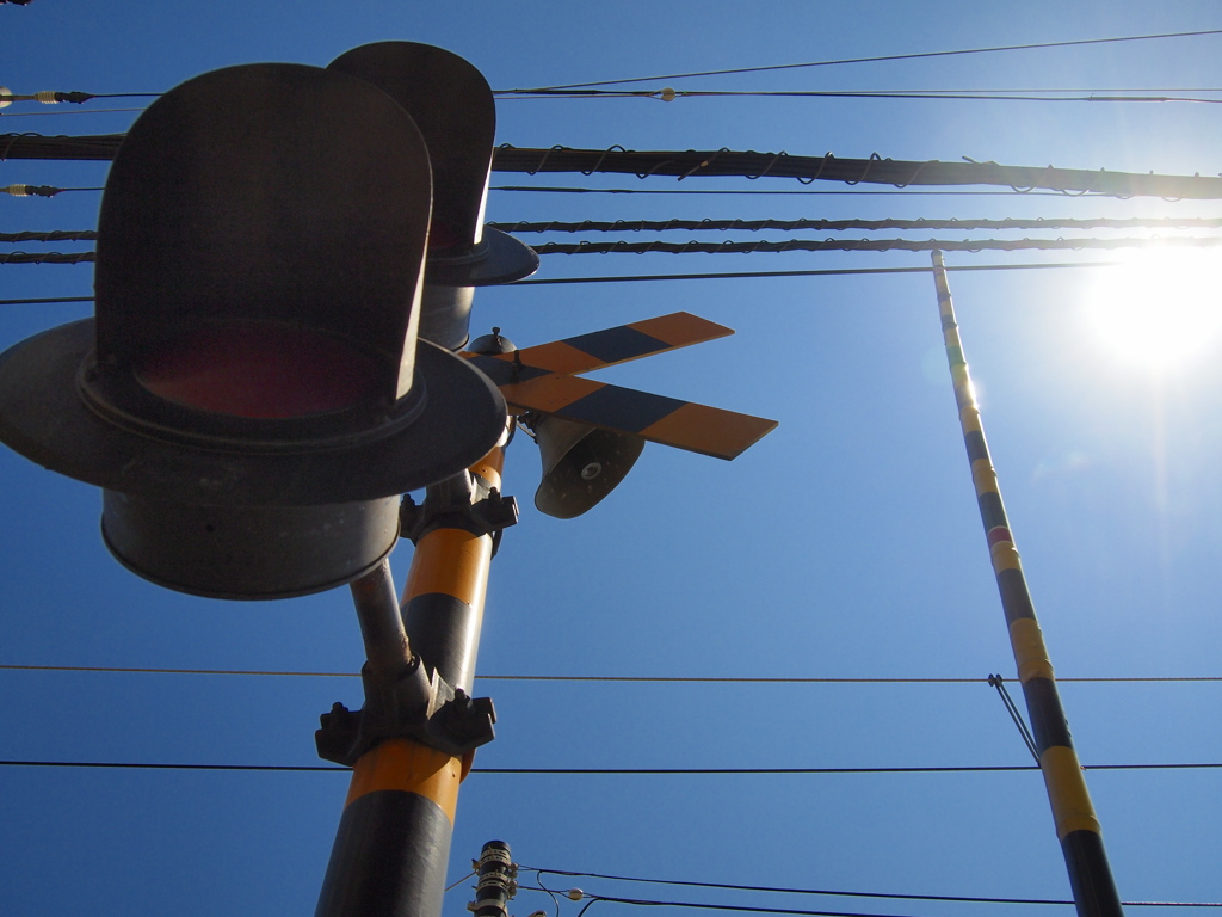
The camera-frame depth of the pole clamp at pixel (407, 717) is 148cm.
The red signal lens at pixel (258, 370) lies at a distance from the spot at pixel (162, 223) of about 14cm.
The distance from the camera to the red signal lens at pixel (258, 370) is 110cm.
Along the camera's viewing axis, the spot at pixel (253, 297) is 110cm out.
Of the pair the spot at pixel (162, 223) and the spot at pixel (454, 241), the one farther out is the spot at pixel (454, 241).
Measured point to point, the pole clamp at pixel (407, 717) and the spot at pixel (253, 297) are 57cm apart.
